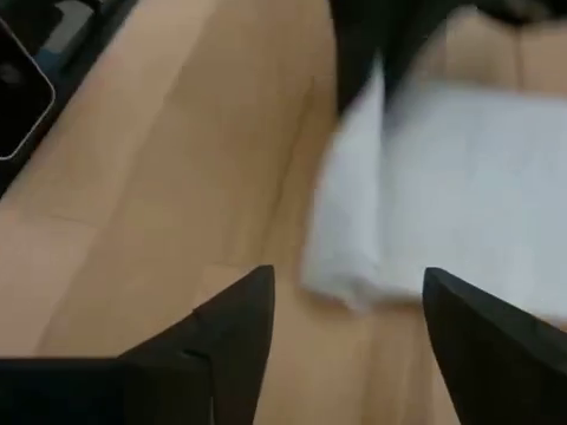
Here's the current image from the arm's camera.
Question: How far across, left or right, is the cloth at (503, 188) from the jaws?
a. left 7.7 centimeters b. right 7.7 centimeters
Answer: b

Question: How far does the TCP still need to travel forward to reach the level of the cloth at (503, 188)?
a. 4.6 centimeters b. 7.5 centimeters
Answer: b

